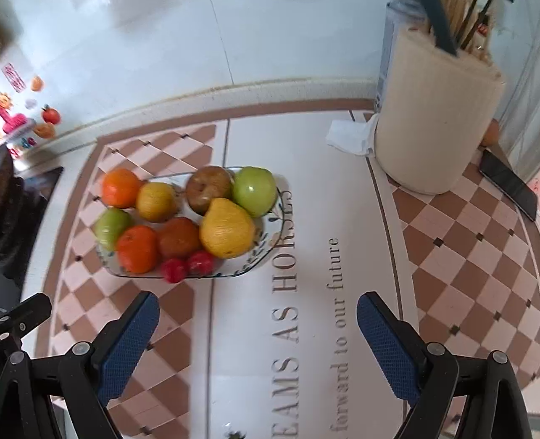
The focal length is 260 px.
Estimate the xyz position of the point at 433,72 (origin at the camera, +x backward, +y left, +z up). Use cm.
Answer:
(-19.5, -17.0, 15.1)

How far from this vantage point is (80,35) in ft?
0.906

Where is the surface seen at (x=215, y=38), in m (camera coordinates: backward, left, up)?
(-0.346, 0.086, 0.301)

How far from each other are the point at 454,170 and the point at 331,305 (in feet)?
0.807

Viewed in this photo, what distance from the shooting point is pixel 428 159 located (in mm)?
282

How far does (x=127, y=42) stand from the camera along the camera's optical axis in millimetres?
321

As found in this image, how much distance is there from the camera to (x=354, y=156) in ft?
1.251

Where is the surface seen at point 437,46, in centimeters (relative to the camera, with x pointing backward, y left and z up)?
(-19.2, -18.8, 19.0)

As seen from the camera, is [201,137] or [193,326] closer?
[193,326]

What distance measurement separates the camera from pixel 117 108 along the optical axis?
0.447 m

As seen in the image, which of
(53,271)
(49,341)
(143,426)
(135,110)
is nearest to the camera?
(143,426)

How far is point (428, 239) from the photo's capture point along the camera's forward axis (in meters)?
0.302

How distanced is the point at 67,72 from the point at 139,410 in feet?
1.962

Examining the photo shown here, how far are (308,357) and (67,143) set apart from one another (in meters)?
0.691

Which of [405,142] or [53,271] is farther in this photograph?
[53,271]

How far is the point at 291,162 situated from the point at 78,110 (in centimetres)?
48.6

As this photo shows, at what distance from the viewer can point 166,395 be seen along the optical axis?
0.241 metres

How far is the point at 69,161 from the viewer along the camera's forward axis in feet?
1.574

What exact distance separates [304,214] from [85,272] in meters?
0.353

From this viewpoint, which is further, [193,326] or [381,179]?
[381,179]

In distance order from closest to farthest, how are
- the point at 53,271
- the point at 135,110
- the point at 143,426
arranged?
the point at 143,426
the point at 53,271
the point at 135,110

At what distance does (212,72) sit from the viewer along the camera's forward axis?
0.410 m

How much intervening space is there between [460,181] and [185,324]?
0.460 m
